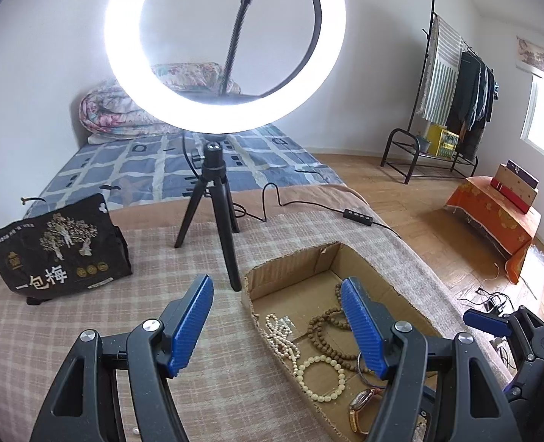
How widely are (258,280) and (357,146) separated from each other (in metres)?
1.964

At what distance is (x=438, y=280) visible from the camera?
38.1 cm

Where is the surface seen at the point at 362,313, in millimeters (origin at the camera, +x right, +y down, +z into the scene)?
(37, 38, 86)

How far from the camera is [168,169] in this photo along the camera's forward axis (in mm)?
645

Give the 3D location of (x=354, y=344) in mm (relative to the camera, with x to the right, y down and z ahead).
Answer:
(108, 163, 262)

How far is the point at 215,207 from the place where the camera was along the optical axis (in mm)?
299

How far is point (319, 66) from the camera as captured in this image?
227 mm

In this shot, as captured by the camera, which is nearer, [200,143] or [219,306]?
[219,306]

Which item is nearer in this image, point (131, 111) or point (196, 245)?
point (196, 245)

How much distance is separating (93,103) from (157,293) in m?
0.912

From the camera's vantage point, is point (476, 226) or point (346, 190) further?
point (476, 226)

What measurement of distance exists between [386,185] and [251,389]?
5.384 feet

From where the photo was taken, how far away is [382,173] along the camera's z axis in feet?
5.574

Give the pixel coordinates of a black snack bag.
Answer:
(58, 245)

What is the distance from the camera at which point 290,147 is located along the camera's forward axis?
0.920 metres

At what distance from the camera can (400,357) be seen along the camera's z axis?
58 mm

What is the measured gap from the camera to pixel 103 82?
65.6 centimetres

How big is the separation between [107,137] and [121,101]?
0.172m
